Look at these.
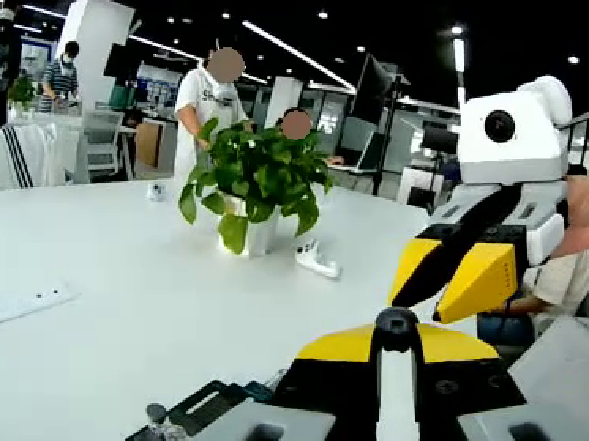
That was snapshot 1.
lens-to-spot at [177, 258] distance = 0.651 meters
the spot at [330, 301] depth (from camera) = 0.613 meters
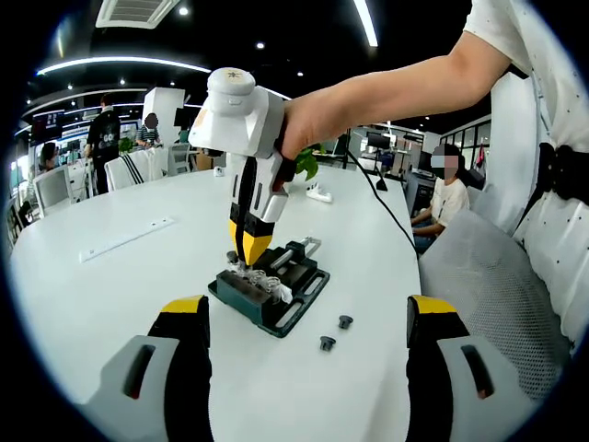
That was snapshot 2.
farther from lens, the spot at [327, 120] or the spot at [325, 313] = the spot at [325, 313]
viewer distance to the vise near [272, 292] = 0.210 meters
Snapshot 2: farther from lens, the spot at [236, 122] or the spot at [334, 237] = the spot at [334, 237]
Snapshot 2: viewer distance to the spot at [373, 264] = 0.364 meters
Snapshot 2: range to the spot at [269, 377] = 0.147 meters
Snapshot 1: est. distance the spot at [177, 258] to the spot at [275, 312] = 0.244 meters
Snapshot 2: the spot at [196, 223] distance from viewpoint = 0.444 meters
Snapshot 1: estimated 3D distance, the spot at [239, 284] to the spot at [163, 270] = 0.150 meters
